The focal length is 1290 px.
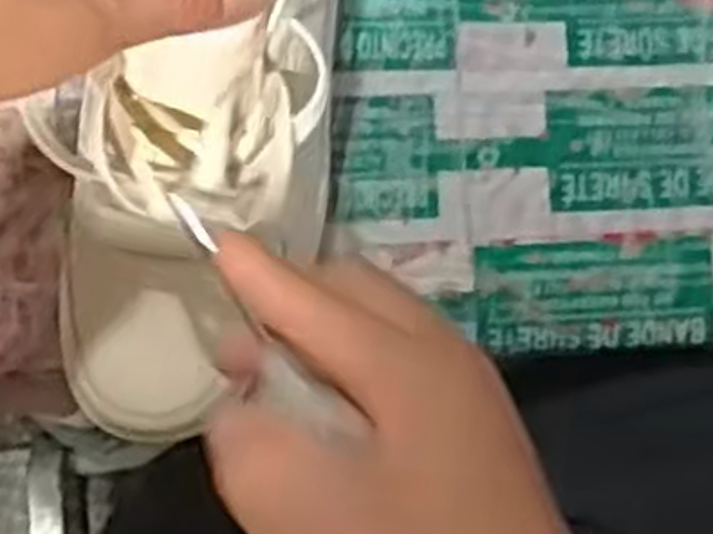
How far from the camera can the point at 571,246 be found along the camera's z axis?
0.570 m

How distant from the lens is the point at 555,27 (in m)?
0.567

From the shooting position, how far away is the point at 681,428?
572 mm

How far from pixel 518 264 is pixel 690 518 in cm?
13.3

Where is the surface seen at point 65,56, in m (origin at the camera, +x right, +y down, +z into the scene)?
(-0.087, -0.063, 0.389)

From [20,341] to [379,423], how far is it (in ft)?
0.820

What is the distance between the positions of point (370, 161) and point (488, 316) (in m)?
0.085

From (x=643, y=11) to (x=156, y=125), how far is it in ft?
0.783

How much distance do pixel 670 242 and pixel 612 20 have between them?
103mm

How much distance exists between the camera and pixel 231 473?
13.67 inches

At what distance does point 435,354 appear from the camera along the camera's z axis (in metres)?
0.354

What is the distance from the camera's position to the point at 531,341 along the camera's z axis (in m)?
0.568

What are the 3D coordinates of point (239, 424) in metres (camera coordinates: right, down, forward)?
(-0.031, 0.042, 0.351)

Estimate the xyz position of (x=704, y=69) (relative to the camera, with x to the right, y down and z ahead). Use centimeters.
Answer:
(15.8, -8.9, 57.3)

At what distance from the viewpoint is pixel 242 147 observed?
0.463 meters

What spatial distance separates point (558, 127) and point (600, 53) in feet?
0.127

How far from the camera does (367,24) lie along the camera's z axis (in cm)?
56.1

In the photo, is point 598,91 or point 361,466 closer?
point 361,466

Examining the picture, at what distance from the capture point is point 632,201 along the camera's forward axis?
0.572 m
